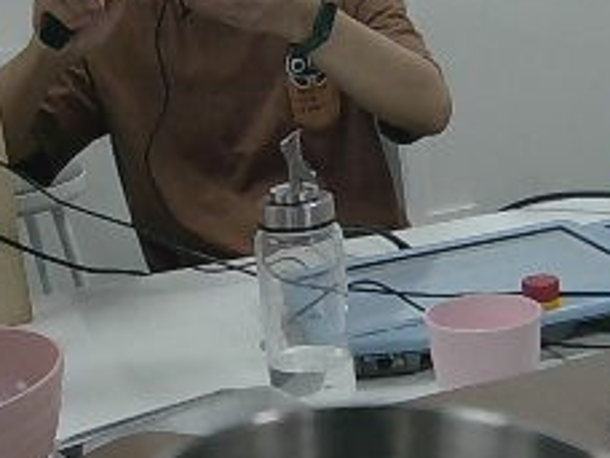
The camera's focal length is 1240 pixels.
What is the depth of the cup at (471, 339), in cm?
77.6
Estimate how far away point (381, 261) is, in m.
1.123
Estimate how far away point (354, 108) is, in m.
1.561
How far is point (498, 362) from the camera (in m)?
0.782
